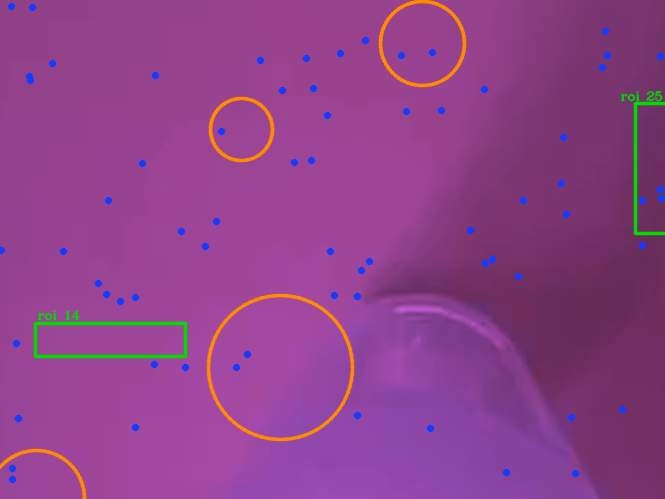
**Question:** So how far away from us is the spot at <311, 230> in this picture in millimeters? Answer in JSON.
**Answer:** {"estimate_mm": 341}

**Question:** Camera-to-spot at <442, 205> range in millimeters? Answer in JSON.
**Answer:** {"estimate_mm": 335}

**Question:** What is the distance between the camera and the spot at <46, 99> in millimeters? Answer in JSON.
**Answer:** {"estimate_mm": 351}

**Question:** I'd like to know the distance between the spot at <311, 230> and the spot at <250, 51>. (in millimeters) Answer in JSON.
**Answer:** {"estimate_mm": 62}

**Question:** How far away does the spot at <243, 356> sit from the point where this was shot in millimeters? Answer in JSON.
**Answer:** {"estimate_mm": 347}

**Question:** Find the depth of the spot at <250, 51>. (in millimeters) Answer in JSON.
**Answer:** {"estimate_mm": 341}

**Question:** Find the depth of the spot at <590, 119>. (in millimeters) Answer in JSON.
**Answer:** {"estimate_mm": 327}

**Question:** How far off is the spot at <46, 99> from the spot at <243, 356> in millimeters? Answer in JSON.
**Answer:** {"estimate_mm": 109}

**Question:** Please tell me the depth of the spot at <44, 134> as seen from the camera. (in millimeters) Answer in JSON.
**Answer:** {"estimate_mm": 351}

